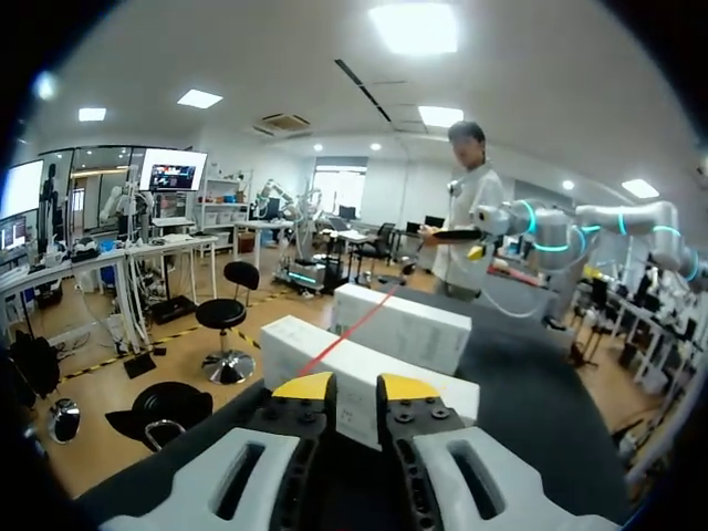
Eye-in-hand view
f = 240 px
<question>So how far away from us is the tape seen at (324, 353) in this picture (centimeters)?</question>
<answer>25.7 centimeters</answer>
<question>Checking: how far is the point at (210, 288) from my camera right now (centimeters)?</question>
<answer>244.7 centimeters</answer>
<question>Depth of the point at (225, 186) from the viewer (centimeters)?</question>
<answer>395.6 centimeters</answer>
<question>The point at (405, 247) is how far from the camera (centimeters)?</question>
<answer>518.6 centimeters</answer>
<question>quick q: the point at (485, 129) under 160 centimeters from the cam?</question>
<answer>nope</answer>
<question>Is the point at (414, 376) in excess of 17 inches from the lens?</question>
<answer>nope</answer>
